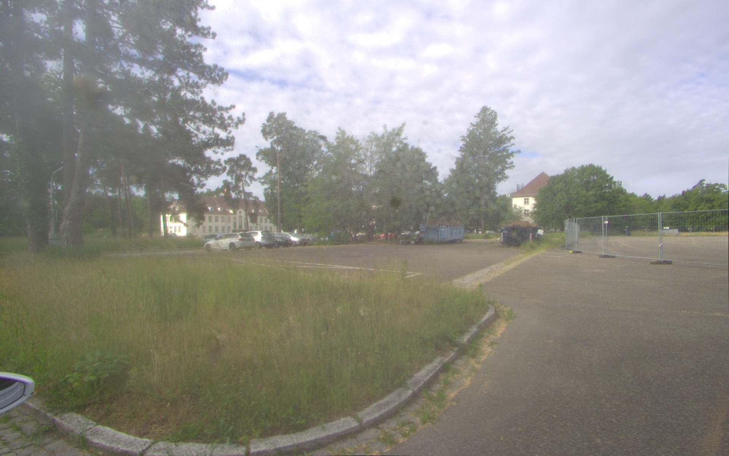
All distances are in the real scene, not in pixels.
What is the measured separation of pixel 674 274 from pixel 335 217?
24.6 metres

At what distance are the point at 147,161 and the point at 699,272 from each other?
27181mm

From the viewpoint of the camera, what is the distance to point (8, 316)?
194 inches

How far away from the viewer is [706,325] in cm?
576

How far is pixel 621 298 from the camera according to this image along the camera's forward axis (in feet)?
26.6

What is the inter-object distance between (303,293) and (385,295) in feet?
4.79

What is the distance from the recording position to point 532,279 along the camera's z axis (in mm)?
11430

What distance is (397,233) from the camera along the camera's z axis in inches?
1326

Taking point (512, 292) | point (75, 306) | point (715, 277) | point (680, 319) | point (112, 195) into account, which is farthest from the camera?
point (112, 195)

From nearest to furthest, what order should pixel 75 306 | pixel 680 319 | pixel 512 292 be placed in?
pixel 75 306 → pixel 680 319 → pixel 512 292

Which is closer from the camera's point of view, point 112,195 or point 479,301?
point 479,301

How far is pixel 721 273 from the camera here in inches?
471

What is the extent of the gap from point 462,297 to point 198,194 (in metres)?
48.3

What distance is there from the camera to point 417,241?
105 ft

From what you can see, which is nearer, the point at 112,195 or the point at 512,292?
the point at 512,292

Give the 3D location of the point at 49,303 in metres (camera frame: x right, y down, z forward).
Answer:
(-4.03, 0.84, 4.77)

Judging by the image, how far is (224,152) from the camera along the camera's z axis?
72.1ft

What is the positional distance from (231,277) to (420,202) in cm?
2842

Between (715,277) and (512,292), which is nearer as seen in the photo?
(512,292)

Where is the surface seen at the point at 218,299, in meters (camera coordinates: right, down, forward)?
(-2.46, 1.04, 6.25)

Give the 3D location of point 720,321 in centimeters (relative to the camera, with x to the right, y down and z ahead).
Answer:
(570, 134, 598)

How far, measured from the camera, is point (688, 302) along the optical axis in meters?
7.56

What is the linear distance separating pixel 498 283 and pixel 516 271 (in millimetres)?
3144
